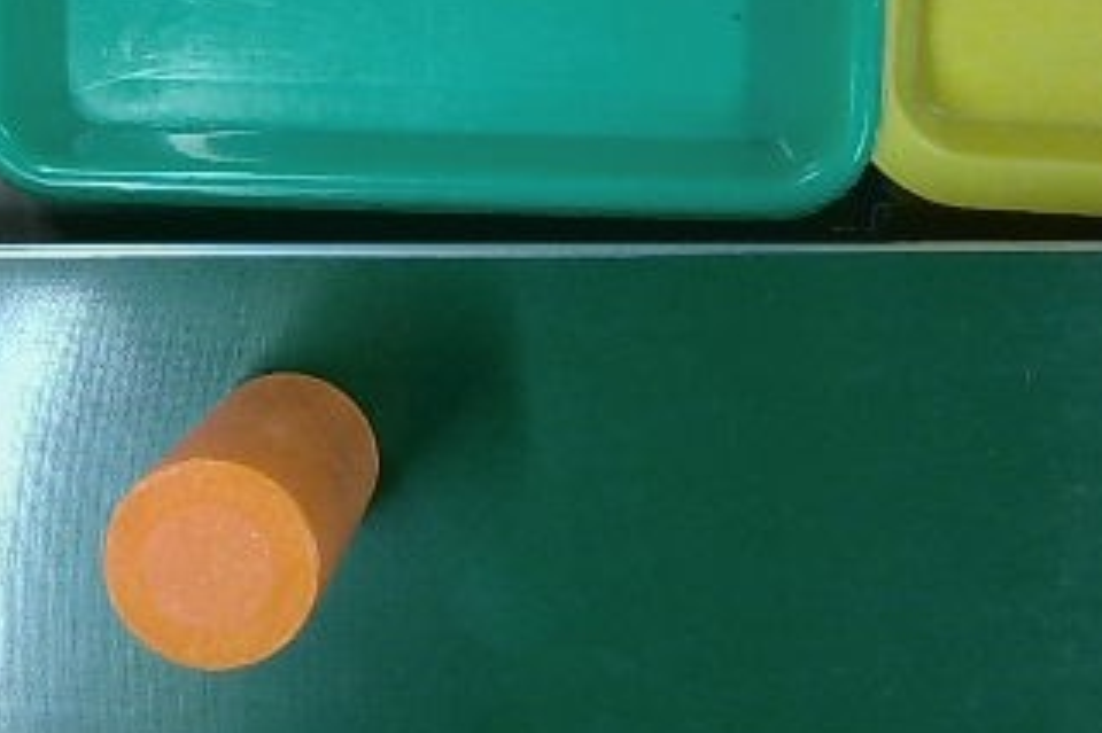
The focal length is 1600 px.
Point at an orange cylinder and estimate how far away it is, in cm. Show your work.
Pixel: (222, 545)
Endpoints: (174, 448), (320, 594)
Apparent size = sqrt((320 - 174)^2 + (594 - 448)^2) = 206 px
Physical size: about 4.0 cm
Depth = focal length * physical size / apparent size = 1600 * 4.0 / 206 = 31.1 cm
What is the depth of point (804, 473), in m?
0.40
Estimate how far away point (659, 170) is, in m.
0.44
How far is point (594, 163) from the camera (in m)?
0.44
